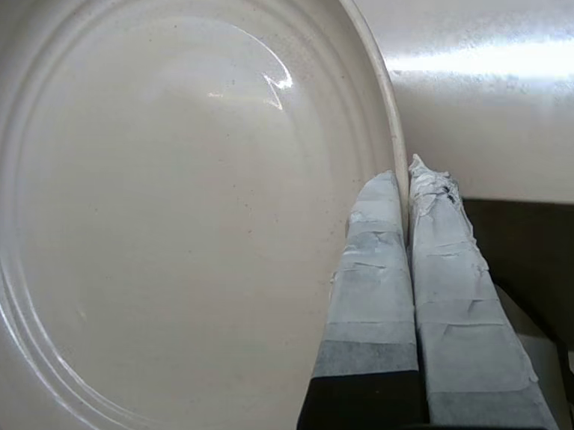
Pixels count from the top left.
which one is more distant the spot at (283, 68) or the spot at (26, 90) The spot at (26, 90).
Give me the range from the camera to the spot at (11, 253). 21 cm.
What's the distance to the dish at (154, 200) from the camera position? 19 cm.
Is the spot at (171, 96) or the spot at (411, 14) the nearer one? The spot at (171, 96).
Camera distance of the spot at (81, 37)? 19 cm.
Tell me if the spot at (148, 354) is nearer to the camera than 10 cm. No.
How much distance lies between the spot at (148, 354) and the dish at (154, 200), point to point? 6 cm.
